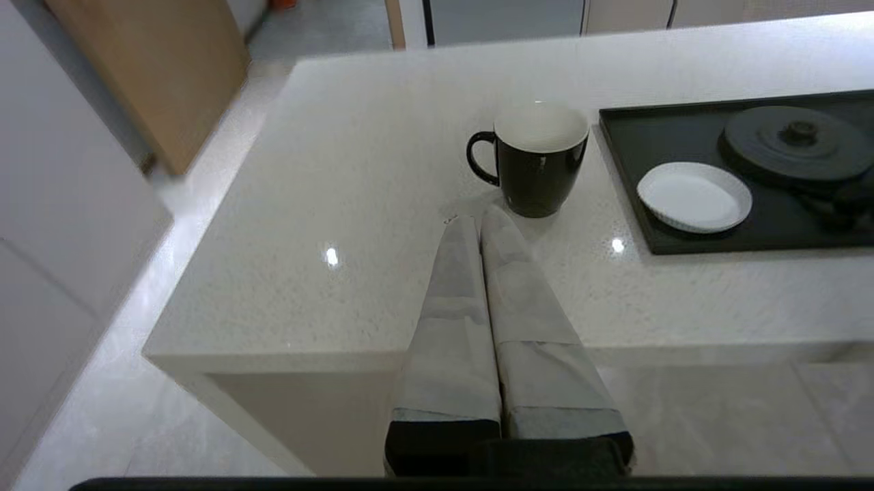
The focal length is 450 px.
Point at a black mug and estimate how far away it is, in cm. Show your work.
Pixel: (538, 137)
Endpoints: (500, 187), (576, 111)
Size in the image = √((576 - 500)² + (187 - 111)²) = 107 px
Real size ≈ 10.7 cm
Distance from the camera = focal length × real size / size in the image = 450 × 10.7 / 107 = 45.0 cm
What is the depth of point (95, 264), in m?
1.529
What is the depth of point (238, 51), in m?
2.756
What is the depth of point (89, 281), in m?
1.503
